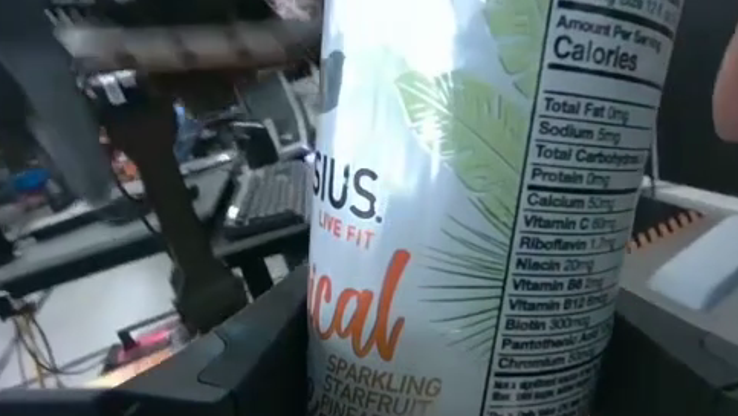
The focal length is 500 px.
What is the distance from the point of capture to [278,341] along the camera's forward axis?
7.7 centimetres

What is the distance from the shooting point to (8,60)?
0.142 m

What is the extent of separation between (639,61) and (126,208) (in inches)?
43.96

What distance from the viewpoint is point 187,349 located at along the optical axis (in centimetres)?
6.9

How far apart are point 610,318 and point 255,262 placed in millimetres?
942

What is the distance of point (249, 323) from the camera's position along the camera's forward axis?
78 mm

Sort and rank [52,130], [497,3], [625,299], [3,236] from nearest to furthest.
1. [497,3]
2. [625,299]
3. [52,130]
4. [3,236]

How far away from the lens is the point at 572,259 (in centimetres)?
6.7

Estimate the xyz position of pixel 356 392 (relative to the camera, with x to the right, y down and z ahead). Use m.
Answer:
(-0.002, 0.027, 0.073)

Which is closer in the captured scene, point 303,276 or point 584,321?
point 584,321

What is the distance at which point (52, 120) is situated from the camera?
12.9 cm

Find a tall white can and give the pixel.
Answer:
[469,199]

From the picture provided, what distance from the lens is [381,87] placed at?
6.6cm

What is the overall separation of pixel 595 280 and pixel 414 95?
3.7 cm

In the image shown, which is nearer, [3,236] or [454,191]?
[454,191]

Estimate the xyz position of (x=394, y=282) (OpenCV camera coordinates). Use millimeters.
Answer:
(4, 10, 69)

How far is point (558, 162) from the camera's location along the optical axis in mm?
64

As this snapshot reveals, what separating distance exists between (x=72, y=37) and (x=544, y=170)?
17.8 cm
